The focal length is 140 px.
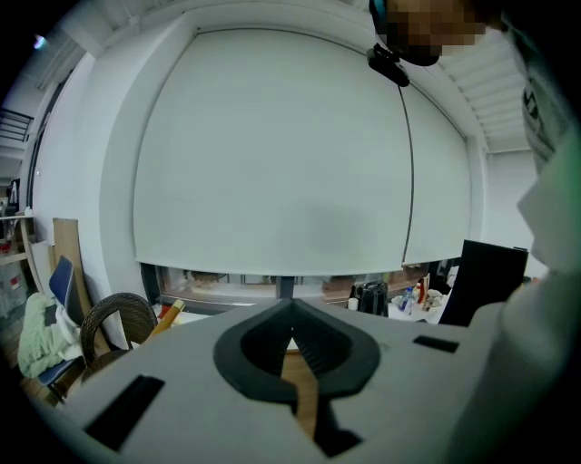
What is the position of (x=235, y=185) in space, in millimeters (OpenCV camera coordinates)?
(-250, -215, 589)

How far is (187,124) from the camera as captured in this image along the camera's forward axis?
49.8cm

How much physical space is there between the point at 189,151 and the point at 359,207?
0.934 m

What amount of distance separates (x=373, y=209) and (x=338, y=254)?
1.110ft

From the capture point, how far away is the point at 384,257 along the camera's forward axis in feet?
2.585

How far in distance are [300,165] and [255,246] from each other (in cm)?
45.2

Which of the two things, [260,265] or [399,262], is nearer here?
[260,265]

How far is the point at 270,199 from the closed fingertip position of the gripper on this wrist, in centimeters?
56.1

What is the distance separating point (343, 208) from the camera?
69.1cm

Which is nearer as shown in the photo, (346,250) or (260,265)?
(260,265)

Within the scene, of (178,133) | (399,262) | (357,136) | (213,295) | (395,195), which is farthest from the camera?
(213,295)

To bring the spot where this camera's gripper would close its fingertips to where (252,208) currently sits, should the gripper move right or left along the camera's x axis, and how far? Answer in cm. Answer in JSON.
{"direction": "left", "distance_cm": 18.0}

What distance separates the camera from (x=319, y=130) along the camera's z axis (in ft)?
2.012

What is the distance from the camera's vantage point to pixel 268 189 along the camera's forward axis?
2.022 ft

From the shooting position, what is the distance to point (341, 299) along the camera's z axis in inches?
39.71

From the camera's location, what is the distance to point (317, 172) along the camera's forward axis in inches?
25.31

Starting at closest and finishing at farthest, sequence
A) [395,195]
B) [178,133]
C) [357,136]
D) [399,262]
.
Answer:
[178,133] < [357,136] < [395,195] < [399,262]

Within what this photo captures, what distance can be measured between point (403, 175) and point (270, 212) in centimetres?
92.4

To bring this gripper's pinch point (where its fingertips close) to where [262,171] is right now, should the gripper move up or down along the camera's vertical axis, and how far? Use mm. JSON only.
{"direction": "up", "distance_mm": 333}

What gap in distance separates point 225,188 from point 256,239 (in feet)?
0.913

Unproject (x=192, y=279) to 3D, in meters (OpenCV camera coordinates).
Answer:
(-0.906, 0.448, 1.089)

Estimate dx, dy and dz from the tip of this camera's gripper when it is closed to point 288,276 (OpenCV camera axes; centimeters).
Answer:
(-1.8, 19.6, 62.4)

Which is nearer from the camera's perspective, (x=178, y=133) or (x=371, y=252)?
(x=178, y=133)

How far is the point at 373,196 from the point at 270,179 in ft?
1.931

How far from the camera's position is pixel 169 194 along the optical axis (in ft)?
1.759

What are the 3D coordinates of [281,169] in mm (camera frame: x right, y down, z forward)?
(-38, -293, 614)

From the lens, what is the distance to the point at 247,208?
2.009 ft
